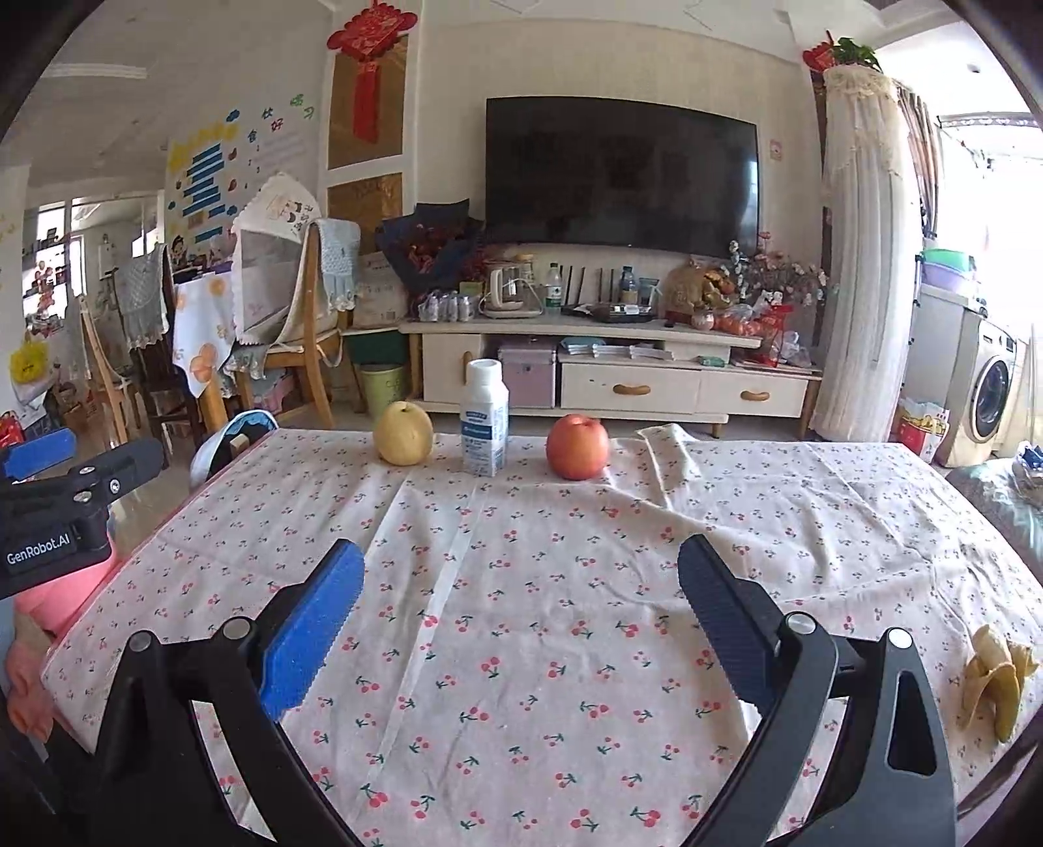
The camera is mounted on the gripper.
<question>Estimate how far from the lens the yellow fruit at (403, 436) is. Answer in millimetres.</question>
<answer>479</answer>
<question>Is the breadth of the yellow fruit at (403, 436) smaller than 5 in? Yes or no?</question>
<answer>Yes</answer>
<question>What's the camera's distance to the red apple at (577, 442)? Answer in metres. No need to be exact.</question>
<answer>0.46</answer>
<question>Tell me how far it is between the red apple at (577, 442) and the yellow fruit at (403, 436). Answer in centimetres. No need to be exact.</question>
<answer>21</answer>
